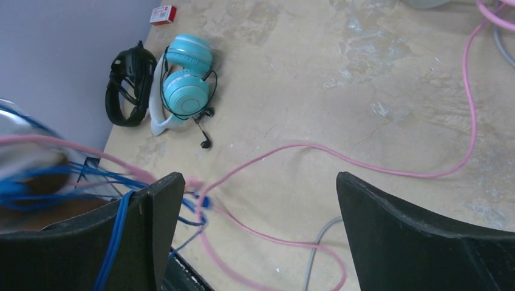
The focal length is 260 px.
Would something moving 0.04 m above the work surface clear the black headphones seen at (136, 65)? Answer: no
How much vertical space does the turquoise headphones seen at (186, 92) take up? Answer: 0.077 m
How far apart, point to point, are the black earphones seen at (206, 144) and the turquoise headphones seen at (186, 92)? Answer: 0.098 m
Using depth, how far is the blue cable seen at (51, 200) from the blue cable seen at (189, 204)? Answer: 0.333 m
